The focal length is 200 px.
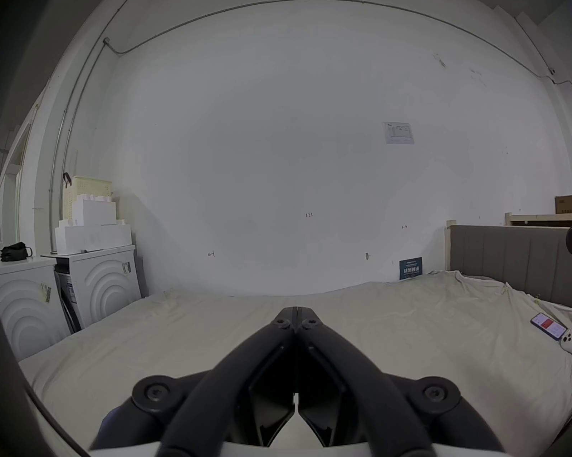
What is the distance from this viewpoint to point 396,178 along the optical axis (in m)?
1.143

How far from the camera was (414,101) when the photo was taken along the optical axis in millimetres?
1100

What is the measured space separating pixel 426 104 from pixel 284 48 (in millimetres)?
1179

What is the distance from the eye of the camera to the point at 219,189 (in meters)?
1.240

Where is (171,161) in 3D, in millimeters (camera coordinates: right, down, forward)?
(-836, -477, 1267)

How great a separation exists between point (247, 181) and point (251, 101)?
1.904 feet

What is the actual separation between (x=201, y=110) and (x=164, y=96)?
18.79 inches

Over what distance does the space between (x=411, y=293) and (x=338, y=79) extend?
1.438m

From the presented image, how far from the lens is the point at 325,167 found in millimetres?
1179

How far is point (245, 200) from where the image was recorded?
1.228 metres

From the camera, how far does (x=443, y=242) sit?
1.123 m

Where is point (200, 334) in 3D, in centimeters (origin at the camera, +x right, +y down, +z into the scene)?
(-34.5, 42.4, 69.9)

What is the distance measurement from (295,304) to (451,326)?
28.56 inches

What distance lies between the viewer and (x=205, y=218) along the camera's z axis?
125.5 cm

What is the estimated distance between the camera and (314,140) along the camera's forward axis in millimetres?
1178

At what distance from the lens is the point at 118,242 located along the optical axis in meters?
1.081

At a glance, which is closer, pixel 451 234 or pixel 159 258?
pixel 451 234

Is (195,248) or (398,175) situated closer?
(398,175)

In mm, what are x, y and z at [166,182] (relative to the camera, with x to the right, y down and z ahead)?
(-859, -320, 1276)

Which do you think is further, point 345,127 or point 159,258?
point 159,258

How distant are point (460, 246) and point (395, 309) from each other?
643 mm
